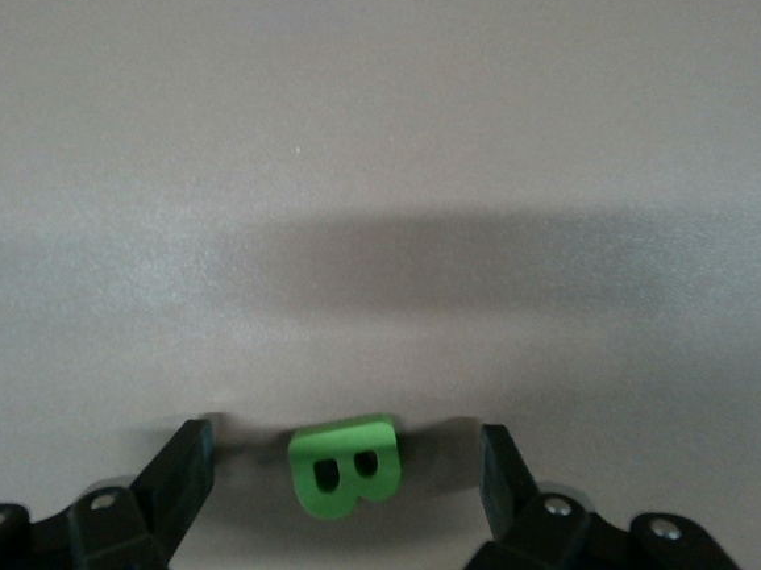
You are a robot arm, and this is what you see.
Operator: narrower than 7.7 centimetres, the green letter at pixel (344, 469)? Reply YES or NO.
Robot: YES
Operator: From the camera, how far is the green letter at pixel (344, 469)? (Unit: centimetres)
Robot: 14.5
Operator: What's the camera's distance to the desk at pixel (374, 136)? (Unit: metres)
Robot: 0.155
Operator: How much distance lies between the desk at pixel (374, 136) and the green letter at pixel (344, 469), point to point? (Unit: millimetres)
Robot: 98
